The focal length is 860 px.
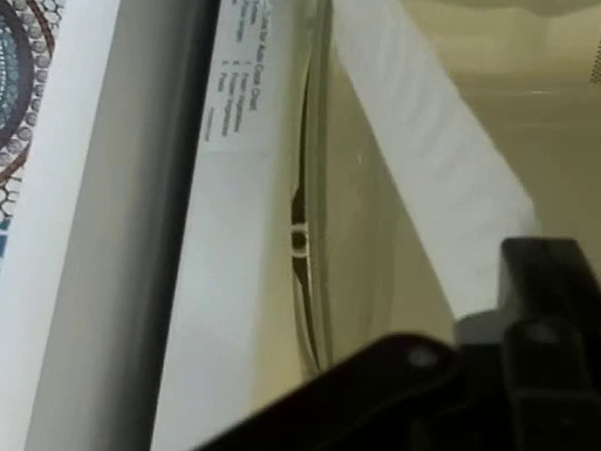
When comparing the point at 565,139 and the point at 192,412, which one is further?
the point at 565,139

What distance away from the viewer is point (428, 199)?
188 millimetres

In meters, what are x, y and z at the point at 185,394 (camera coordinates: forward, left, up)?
(0.273, 0.035, -0.052)

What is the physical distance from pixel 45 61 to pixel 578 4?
40.9 cm

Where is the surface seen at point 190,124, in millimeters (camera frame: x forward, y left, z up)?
(341, 43, 40)

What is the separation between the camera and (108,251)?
10.97 inches

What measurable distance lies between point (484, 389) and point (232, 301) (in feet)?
0.56

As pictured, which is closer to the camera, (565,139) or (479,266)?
(479,266)

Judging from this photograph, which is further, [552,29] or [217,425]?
[552,29]

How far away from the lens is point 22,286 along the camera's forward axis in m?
0.25

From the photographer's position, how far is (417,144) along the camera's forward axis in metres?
0.20

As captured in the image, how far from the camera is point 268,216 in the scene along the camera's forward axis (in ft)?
0.98

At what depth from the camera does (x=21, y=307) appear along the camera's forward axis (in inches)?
9.74

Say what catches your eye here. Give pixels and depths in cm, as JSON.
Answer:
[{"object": "thin white strip", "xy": [430, 135], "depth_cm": 19.5}]

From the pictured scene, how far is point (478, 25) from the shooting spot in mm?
545

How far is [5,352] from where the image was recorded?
0.24 m

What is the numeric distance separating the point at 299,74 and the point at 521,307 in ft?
0.70

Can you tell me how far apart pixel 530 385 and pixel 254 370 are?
0.582 ft
